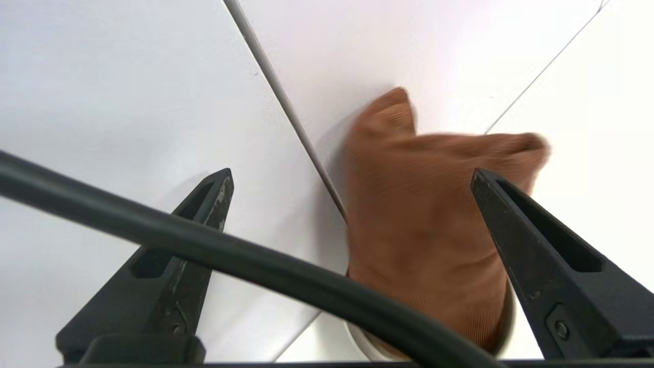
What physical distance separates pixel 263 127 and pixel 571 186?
0.915ft

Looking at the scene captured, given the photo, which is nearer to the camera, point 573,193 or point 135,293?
point 135,293

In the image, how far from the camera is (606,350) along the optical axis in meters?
0.064

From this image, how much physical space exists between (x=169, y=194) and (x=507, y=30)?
0.903 ft

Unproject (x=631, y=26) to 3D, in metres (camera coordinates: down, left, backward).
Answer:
(-0.170, -0.339, -0.361)

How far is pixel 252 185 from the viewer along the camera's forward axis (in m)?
0.168

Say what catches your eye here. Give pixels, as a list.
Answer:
- towel (434, 219)
- bowl (366, 345)

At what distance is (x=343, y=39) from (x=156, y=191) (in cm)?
11.0

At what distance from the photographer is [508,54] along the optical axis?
11.08 inches

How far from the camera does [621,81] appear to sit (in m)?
0.327

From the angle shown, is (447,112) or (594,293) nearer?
(594,293)

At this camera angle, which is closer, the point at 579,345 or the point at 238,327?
the point at 579,345

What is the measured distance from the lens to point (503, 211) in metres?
0.100

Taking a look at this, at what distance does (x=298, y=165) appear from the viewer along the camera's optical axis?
0.183m

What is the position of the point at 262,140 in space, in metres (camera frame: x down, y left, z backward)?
(-0.020, 0.029, -0.159)

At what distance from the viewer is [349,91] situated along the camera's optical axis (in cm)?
17.9

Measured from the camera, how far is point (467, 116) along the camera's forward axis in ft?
0.936

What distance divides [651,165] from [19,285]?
0.421 metres
